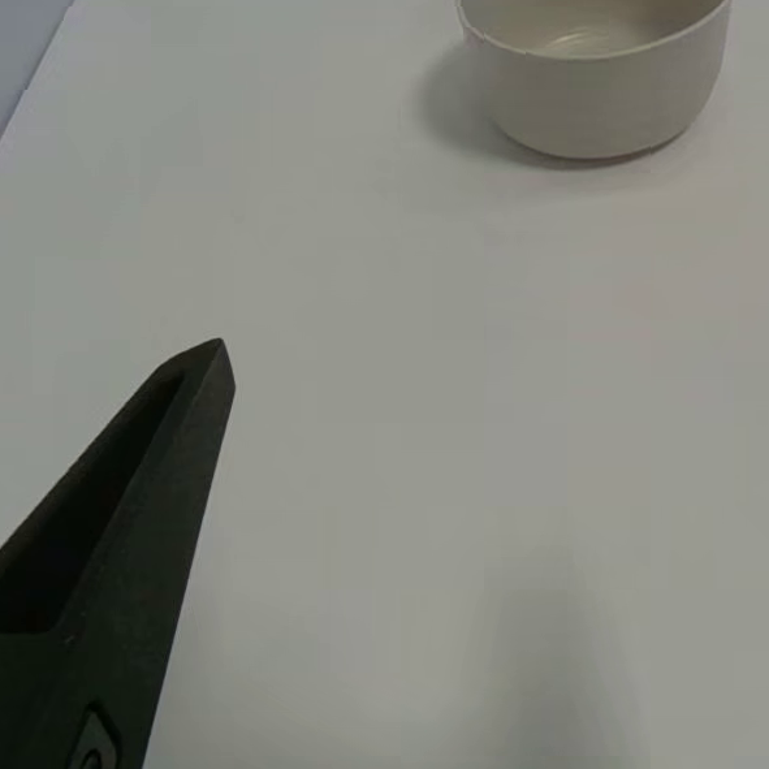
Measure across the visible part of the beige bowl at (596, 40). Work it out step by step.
True size ≈ 9.7 cm
Endpoints: (467, 40), (724, 40)
Size in pixels = 724 - 467 = 257 px
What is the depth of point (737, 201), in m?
0.322
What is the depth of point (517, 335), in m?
0.294
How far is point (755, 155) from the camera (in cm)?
33.8
